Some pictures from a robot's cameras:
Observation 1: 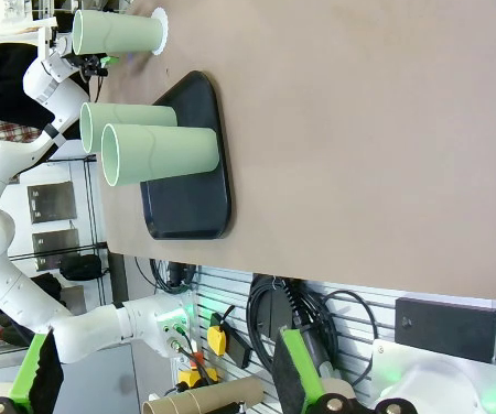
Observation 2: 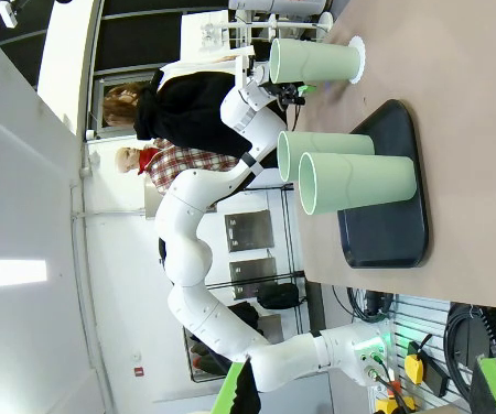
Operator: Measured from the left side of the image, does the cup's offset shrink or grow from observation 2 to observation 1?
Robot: shrink
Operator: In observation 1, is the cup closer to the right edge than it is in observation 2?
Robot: no
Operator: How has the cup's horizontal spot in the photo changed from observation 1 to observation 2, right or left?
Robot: right
